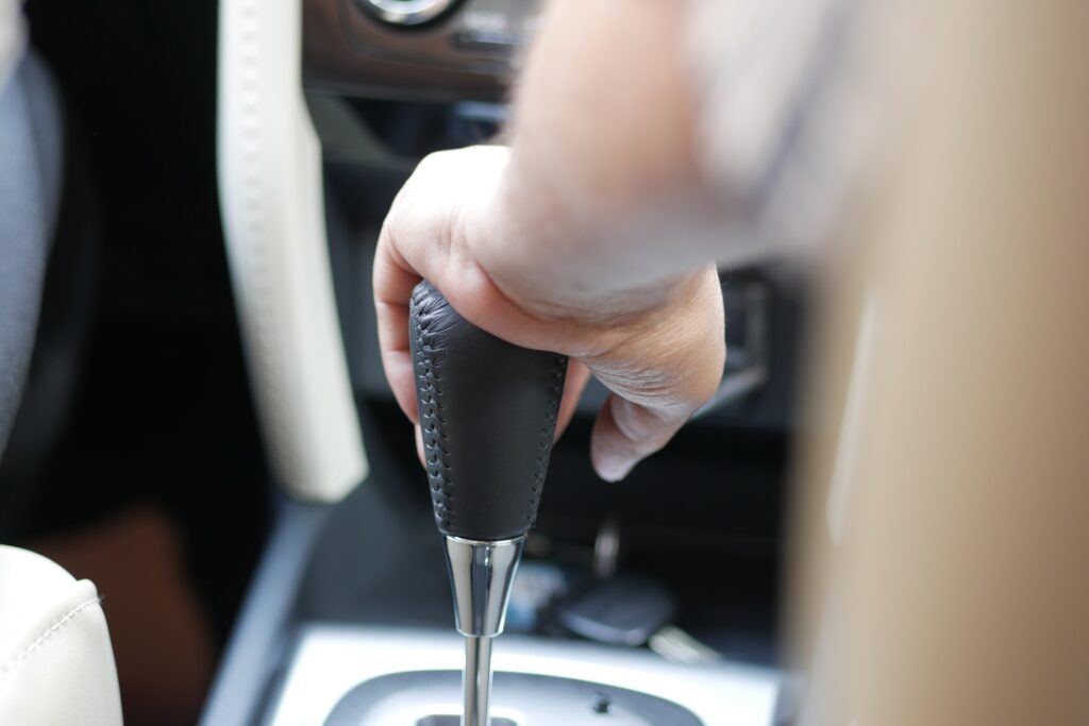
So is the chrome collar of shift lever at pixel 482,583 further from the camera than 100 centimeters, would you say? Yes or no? No
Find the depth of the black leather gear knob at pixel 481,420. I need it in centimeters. 49.8 centimeters
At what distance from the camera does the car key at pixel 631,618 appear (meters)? 0.793 meters
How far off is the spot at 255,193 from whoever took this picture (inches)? 28.8 inches
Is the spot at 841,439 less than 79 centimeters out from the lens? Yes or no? Yes
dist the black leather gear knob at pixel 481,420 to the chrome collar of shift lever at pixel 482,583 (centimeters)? 6.0 centimeters
